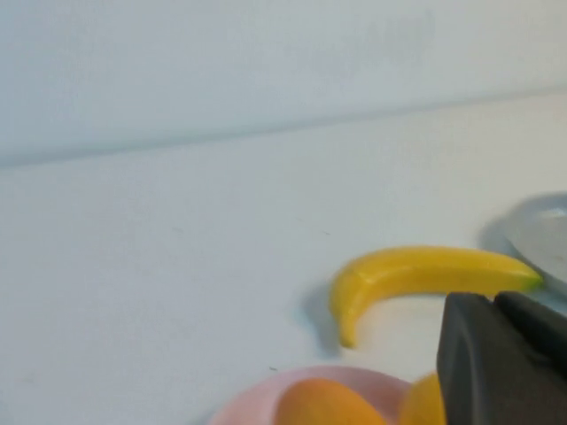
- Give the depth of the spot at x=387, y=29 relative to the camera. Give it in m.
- ~0.782 m
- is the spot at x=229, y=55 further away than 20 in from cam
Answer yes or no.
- yes
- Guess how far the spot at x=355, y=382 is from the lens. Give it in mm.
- ~364 mm
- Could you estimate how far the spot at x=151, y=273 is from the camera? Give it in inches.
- ~19.9 in
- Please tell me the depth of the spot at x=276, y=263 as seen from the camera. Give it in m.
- ~0.508 m
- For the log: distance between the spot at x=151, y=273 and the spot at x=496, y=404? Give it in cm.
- ~46.0 cm
